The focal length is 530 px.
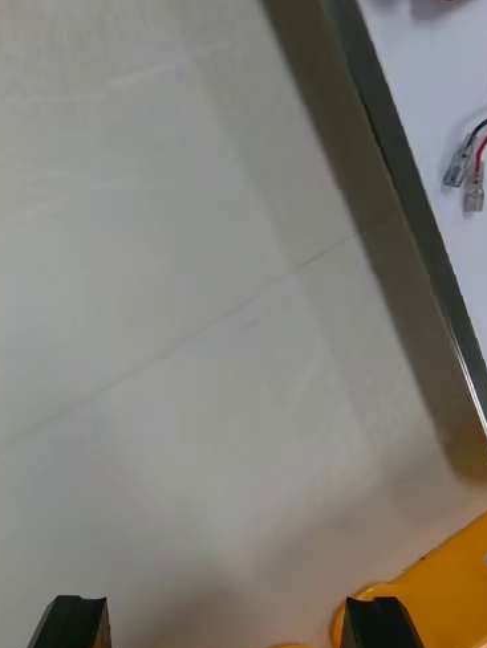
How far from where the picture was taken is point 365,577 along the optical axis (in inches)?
10.89

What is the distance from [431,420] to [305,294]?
0.335 feet

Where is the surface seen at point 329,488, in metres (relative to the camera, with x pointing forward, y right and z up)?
(0.257, 0.043, -0.082)

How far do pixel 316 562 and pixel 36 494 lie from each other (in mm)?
144

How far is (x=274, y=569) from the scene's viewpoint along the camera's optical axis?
0.833ft

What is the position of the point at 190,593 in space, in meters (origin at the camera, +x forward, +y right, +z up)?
(0.241, -0.025, -0.129)

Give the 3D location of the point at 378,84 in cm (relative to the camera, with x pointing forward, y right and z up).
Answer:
(20.0, 5.0, 8.9)

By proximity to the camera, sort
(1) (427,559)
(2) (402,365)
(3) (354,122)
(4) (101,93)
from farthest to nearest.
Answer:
(1) (427,559) > (2) (402,365) > (3) (354,122) > (4) (101,93)

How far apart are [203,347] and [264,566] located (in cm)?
11.8

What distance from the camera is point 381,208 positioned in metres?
0.238

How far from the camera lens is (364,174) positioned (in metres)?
0.232

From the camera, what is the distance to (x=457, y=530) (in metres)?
0.294

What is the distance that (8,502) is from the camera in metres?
0.204

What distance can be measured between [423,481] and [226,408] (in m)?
0.125

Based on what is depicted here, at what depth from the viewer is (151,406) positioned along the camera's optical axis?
0.713ft

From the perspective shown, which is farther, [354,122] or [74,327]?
[354,122]

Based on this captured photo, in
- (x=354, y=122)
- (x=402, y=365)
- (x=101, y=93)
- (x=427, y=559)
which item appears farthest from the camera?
(x=427, y=559)

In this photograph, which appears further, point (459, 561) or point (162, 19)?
point (459, 561)

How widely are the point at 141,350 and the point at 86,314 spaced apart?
0.026 meters

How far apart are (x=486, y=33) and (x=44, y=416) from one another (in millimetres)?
249

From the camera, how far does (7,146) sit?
18.3 centimetres

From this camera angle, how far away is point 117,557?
22.5cm

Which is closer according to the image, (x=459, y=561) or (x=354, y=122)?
(x=354, y=122)
